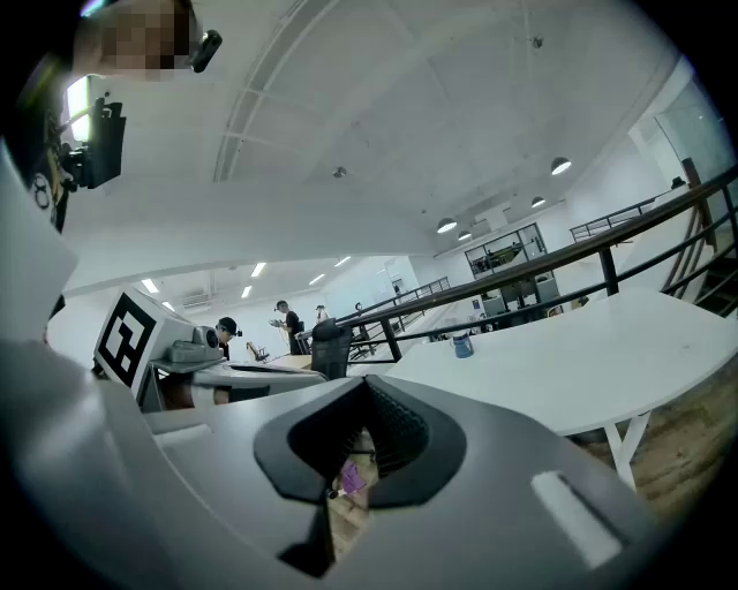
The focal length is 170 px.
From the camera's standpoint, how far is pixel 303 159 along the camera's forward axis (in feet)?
7.01

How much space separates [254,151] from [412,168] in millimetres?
2857

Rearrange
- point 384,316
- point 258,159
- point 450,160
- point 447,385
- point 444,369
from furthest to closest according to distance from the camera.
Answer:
point 450,160, point 258,159, point 384,316, point 444,369, point 447,385

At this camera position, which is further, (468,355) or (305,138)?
(305,138)

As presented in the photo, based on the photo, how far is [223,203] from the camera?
1.83m

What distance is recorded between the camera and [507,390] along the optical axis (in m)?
0.35

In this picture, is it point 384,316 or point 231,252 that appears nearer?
point 384,316

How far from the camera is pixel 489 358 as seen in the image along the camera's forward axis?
1.762 feet

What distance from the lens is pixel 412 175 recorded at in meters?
3.25

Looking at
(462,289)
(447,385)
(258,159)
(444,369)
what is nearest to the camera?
(447,385)

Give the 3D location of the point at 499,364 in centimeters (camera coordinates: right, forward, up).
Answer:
(43.7, 47.6, -24.4)

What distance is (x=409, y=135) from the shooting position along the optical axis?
7.626 feet

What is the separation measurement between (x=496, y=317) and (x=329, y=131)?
2844mm

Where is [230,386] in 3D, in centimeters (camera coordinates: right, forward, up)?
(-10.0, 9.6, -6.8)

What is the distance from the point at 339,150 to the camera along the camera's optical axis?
2.26 metres

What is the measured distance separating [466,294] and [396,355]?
2.297 ft

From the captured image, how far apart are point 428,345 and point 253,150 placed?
9.688 feet

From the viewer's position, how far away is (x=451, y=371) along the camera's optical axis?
578 mm

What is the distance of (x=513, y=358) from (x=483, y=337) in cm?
27.5

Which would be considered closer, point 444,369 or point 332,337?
point 444,369

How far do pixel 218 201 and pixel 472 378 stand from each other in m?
3.15

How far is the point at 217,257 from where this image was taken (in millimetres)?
1750

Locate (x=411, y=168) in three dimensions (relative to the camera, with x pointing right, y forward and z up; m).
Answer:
(0.857, 3.059, 2.514)
